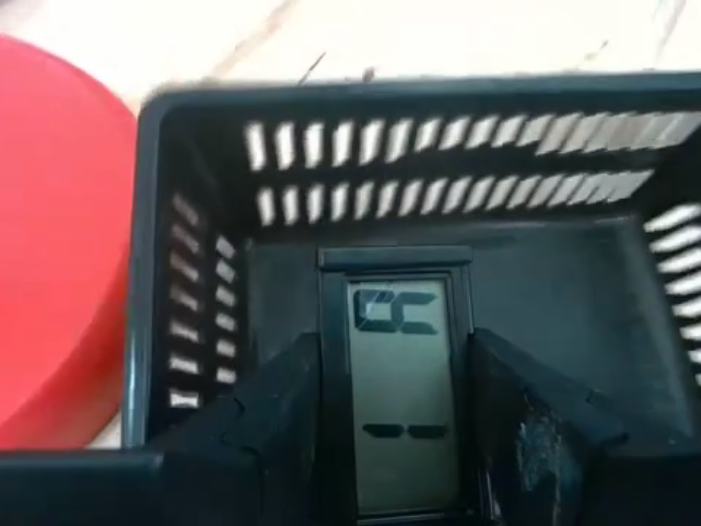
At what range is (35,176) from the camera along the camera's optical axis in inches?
4.97

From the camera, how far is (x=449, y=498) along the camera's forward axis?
95mm

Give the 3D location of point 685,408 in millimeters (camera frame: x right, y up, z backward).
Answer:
(99, -43, -137)

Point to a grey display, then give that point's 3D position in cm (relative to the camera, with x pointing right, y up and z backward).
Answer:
(397, 329), at (1.0, -1.4, -10.2)

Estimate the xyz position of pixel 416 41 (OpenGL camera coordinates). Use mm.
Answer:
(27, 91, -195)

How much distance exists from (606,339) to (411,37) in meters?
0.139

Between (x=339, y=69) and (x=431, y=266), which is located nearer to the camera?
(x=431, y=266)

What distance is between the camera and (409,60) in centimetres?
19.0

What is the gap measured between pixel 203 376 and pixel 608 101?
11.7cm

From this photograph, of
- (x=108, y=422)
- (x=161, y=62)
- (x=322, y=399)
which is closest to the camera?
(x=322, y=399)

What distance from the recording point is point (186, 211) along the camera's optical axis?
111 millimetres

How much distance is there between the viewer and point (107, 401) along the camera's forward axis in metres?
0.124

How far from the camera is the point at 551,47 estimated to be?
200mm

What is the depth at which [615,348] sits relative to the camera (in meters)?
0.143

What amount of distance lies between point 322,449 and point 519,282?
0.086 metres

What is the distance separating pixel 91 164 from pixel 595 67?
0.194 meters

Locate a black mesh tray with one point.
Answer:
[469, 161]

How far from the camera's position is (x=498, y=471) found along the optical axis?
8.6 cm

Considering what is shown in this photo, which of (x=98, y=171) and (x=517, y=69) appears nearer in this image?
(x=98, y=171)
